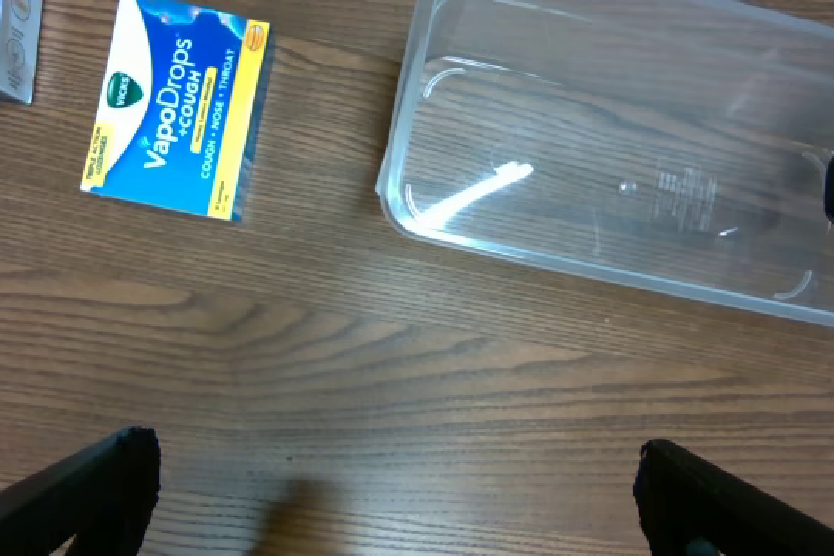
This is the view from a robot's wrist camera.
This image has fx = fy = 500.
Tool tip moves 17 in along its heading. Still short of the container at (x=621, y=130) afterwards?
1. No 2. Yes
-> 1
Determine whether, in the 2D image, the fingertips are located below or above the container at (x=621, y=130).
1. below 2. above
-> 1
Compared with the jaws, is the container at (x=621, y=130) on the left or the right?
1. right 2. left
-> 1
